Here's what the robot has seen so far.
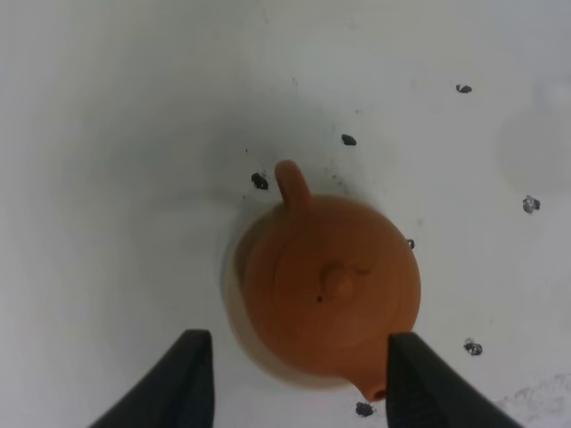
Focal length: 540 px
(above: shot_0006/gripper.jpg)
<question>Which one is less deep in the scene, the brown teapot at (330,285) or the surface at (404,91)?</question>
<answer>the brown teapot at (330,285)</answer>
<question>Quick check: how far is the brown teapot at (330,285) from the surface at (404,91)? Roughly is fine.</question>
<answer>about 155 mm</answer>
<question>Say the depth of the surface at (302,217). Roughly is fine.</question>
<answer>about 260 mm</answer>
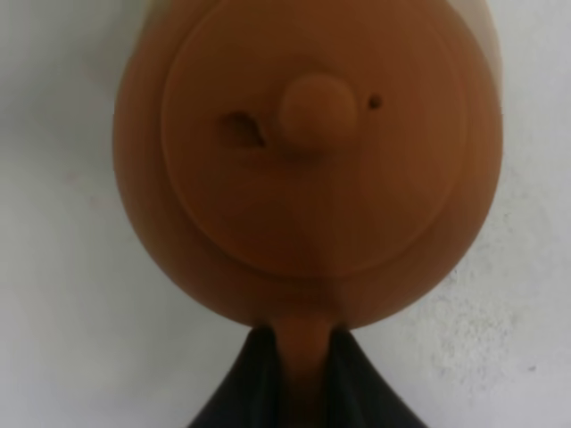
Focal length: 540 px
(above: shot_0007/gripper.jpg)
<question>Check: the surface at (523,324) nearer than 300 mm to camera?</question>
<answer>yes</answer>
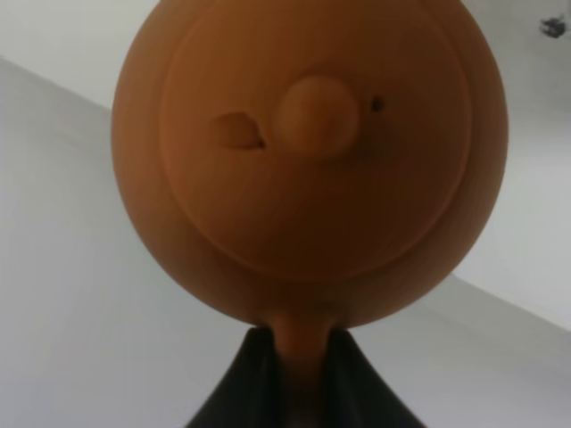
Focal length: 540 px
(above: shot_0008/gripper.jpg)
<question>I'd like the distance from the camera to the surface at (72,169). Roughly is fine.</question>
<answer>about 384 mm</answer>
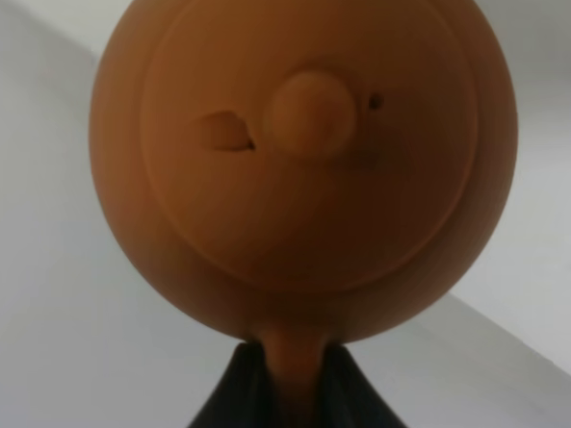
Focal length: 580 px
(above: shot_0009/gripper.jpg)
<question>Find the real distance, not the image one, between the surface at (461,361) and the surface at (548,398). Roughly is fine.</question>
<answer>about 61 mm</answer>
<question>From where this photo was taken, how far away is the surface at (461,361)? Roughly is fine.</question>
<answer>about 414 mm</answer>
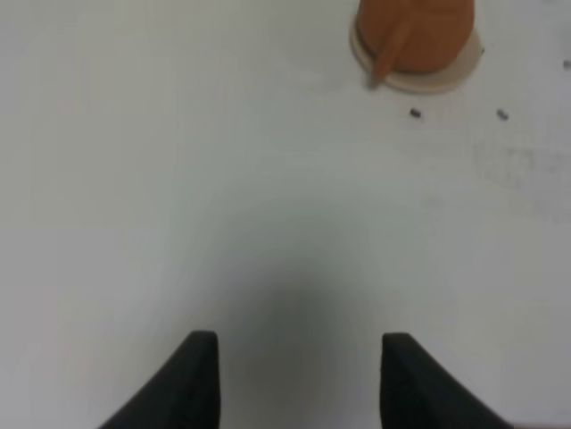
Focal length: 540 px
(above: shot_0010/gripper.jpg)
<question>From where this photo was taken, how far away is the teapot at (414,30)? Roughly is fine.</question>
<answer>about 391 mm</answer>
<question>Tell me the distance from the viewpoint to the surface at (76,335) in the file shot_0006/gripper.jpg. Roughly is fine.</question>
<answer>about 306 mm</answer>
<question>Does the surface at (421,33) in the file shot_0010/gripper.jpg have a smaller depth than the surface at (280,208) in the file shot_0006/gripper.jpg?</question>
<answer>no</answer>
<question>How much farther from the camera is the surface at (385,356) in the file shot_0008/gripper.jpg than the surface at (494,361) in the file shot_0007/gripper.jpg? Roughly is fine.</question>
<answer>190 mm</answer>
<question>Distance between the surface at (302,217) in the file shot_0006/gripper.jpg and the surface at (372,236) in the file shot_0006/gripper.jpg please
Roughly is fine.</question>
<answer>about 34 mm</answer>
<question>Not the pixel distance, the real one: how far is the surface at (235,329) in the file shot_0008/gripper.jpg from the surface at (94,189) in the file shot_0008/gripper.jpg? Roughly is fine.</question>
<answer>about 140 mm</answer>
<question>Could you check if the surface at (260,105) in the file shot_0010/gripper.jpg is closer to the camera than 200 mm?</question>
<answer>no</answer>
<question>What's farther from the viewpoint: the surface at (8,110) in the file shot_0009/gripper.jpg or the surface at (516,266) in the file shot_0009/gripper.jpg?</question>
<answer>the surface at (8,110) in the file shot_0009/gripper.jpg</answer>
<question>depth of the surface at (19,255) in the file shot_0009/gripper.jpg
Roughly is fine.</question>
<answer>about 393 mm</answer>
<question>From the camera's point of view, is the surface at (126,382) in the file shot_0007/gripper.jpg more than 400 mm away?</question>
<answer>no</answer>
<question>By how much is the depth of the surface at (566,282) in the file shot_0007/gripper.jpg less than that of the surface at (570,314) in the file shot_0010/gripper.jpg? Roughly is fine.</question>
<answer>177 mm</answer>
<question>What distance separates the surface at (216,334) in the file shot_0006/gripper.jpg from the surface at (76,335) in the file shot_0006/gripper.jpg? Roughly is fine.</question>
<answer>about 78 mm</answer>
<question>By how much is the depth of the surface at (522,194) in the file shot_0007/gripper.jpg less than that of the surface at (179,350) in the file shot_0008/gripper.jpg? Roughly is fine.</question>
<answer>207 mm</answer>
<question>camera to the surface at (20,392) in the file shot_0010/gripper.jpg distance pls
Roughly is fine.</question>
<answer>about 305 mm</answer>
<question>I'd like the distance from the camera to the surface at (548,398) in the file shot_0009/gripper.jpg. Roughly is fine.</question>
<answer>about 406 mm</answer>
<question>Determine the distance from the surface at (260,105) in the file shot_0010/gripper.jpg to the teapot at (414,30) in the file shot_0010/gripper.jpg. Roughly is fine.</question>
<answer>about 125 mm</answer>
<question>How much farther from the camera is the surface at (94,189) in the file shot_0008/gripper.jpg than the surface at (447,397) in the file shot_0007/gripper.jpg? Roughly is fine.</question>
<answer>193 mm</answer>
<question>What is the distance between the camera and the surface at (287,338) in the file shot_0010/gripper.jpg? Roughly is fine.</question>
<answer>about 334 mm</answer>
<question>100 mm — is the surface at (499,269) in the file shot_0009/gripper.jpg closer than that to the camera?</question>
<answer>no</answer>
